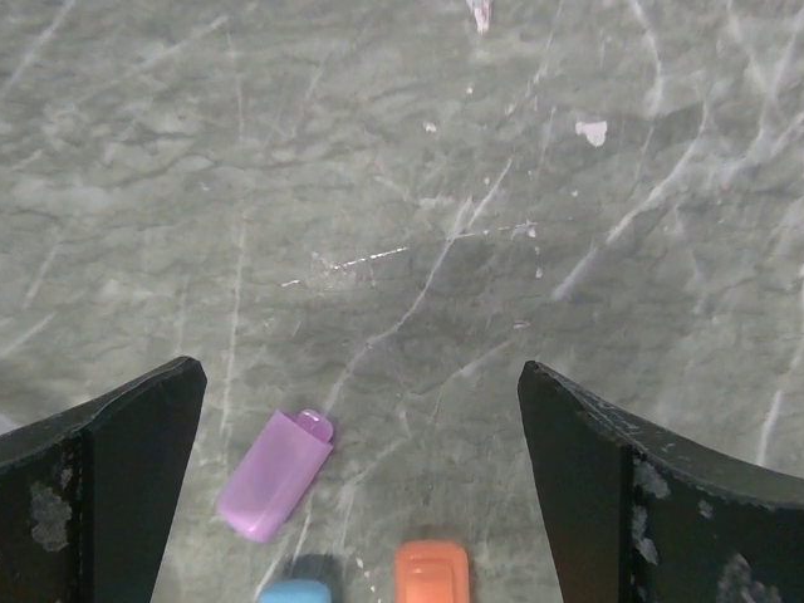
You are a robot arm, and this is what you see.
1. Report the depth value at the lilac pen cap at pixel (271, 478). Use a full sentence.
The estimated depth of the lilac pen cap at pixel (271, 478) from the camera is 7.0 inches.
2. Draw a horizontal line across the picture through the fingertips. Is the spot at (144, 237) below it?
No.
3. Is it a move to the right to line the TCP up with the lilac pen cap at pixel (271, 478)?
no
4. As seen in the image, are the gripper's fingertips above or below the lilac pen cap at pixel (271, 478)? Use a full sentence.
The gripper's fingertips appear above the lilac pen cap at pixel (271, 478) in the image.
